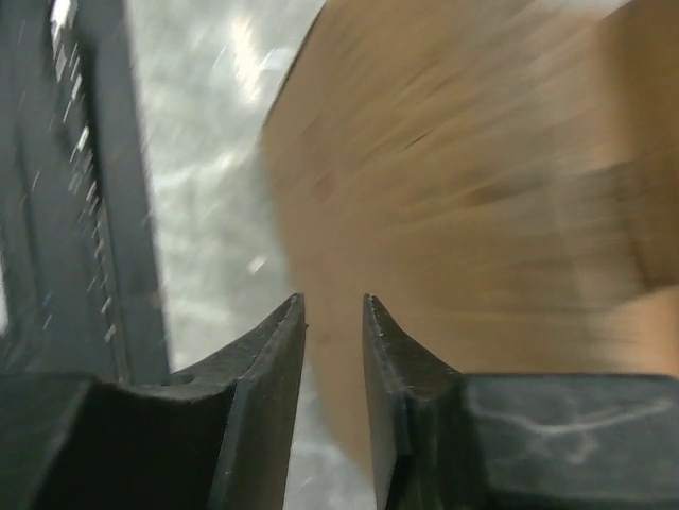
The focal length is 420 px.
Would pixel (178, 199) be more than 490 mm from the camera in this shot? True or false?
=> false
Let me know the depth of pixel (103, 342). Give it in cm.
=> 29.7 cm
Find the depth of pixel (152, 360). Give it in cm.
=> 30.9 cm
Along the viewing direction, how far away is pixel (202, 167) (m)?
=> 0.329 m
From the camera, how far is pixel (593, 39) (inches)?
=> 8.3 in
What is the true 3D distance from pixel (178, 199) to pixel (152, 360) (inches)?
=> 4.9 in
